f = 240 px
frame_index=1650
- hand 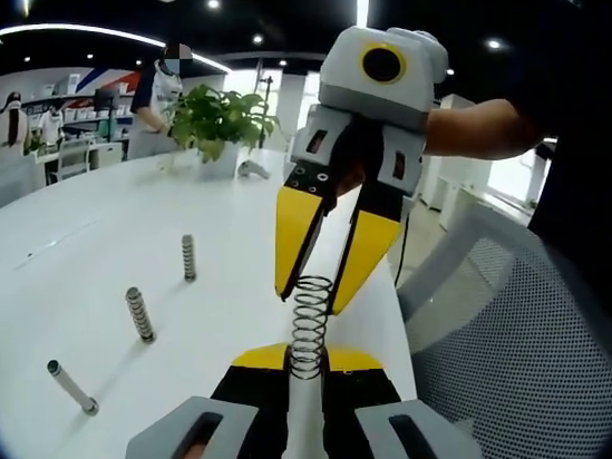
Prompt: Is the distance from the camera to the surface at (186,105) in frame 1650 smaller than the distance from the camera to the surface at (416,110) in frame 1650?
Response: No.

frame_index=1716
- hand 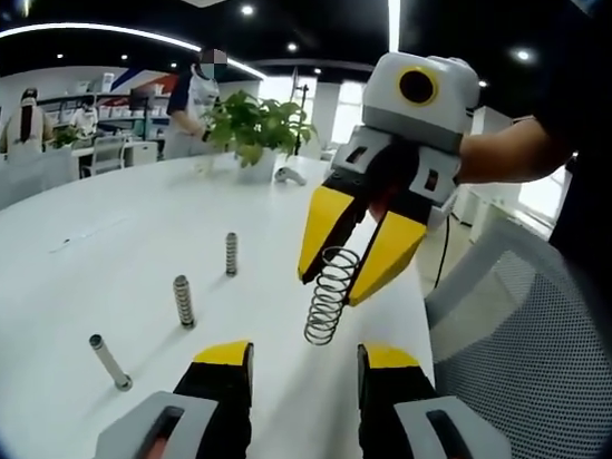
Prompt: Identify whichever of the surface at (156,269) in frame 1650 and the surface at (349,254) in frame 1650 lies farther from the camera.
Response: The farther one is the surface at (156,269) in frame 1650.

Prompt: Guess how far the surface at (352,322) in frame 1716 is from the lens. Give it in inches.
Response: Maybe 9.6 inches.

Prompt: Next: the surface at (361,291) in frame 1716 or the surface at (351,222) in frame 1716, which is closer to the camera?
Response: Closer: the surface at (361,291) in frame 1716

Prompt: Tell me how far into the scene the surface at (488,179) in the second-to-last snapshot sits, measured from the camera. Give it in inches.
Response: I'd say 139.9 inches.

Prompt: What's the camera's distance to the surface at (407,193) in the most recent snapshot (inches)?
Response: Depth: 4.7 inches.

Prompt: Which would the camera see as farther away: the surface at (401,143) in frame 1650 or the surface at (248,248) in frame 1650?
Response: The surface at (248,248) in frame 1650 is further.

